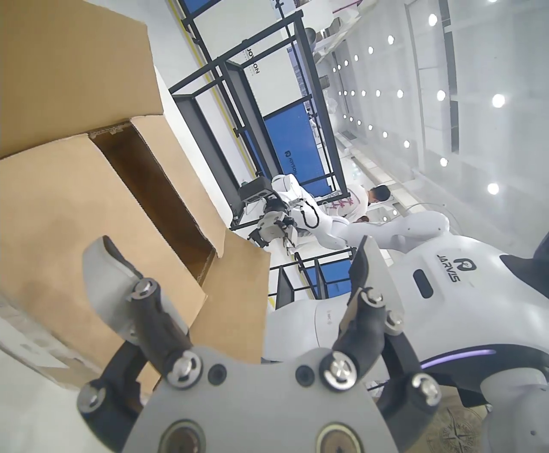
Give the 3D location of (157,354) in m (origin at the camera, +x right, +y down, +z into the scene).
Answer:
(-0.033, 0.039, 0.063)

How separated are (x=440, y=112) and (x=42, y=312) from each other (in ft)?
19.767

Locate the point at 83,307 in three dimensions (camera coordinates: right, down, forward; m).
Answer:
(-0.137, 0.059, 0.150)

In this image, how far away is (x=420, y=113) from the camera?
4.241 meters

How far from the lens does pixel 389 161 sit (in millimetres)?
5202

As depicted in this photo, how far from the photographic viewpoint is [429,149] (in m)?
4.420

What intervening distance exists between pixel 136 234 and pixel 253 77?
121.69 inches

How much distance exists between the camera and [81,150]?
186 mm

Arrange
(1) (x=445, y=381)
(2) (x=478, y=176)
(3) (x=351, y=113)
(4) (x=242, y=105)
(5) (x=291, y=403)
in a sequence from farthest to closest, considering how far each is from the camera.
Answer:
(3) (x=351, y=113) → (2) (x=478, y=176) → (4) (x=242, y=105) → (1) (x=445, y=381) → (5) (x=291, y=403)

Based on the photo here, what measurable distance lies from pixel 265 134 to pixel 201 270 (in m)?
1.075

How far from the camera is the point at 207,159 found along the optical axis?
126.0 centimetres

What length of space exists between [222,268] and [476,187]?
5.499 metres

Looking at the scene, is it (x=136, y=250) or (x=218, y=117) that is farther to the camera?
(x=218, y=117)

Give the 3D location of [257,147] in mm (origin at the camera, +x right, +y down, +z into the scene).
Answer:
(-24, -408, 1010)

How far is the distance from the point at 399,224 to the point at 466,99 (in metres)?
5.244

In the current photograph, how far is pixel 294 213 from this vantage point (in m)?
0.505

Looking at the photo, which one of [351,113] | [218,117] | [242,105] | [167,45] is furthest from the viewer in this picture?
[351,113]

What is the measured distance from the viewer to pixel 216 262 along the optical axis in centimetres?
35.3

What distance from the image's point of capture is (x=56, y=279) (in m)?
0.140

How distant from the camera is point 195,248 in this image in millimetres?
394

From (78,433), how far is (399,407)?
1.289 feet

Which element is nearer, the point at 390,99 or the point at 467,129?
the point at 467,129

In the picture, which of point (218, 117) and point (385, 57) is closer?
point (218, 117)
